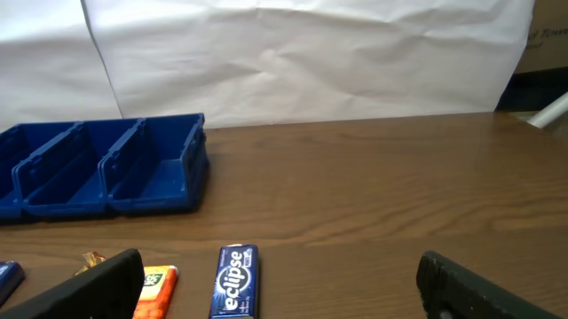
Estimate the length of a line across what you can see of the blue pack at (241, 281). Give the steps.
True span ≈ 3.9 cm
Opposite edges: (215, 280), (258, 282)
Span in the image = √((258 − 215)² + (282 − 280)²) = 43 px
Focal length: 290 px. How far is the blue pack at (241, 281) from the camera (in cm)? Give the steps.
Depth = focal length × true span / span in the image = 290 × 3.9 / 43 = 26.3 cm
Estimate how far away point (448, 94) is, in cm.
61.4
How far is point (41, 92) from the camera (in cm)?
56.7
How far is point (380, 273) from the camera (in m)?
0.290
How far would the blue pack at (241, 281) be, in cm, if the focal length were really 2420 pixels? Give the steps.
Depth = focal length × true span / span in the image = 2420 × 3.9 / 43 = 219.5 cm
